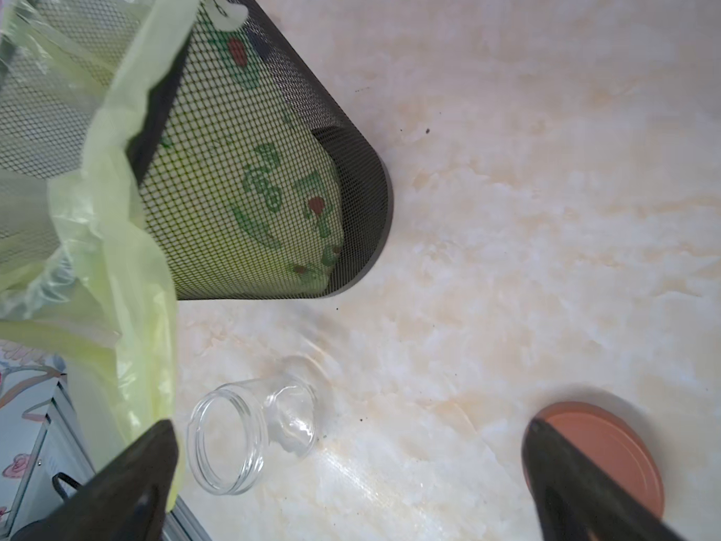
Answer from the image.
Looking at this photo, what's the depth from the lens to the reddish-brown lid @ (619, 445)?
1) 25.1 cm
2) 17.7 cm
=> 1)
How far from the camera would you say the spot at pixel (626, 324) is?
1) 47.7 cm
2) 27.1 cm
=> 2)
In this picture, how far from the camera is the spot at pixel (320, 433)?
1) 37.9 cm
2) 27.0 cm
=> 1)
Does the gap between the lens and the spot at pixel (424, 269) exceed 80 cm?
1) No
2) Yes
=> 1)
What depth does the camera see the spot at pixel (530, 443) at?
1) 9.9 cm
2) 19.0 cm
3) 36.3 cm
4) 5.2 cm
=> 1)
